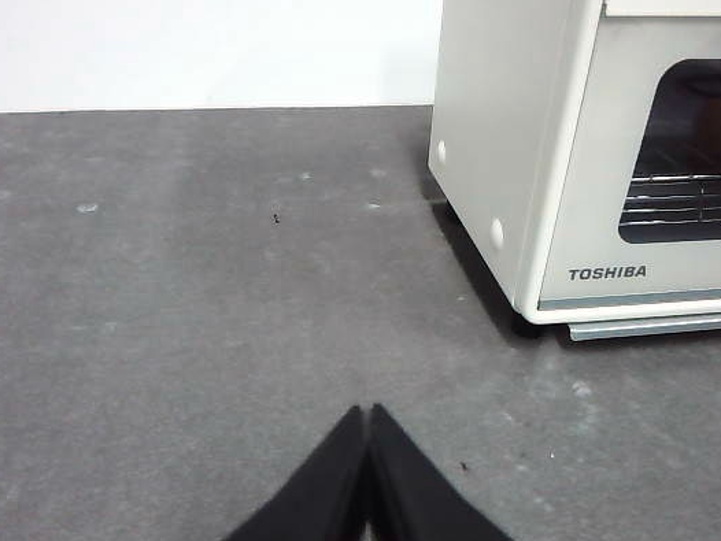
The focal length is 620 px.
Input: Find the distance between the surface at (48, 118) and the camera. A rough figure will do.
Output: roughly 67 cm
Input: What is the depth value of the surface at (625, 236)? A rough figure will do.
Output: roughly 30 cm
Input: Tell me the distance between the surface at (495, 148) and the surface at (48, 118). A rough figure will do.
Output: roughly 53 cm
Input: closest to cam between the surface at (381, 49) and the surface at (210, 228)?
Output: the surface at (210, 228)
Input: Guess how far the surface at (33, 240) is from the lens. A rough figure will do.
Output: roughly 44 cm
Input: How far is the surface at (33, 240) located from the surface at (625, 236)? A rough figure will do.
Output: roughly 39 cm
Input: In this picture, how far from the camera is the surface at (495, 148)? A rough figure will do.
Output: roughly 34 cm
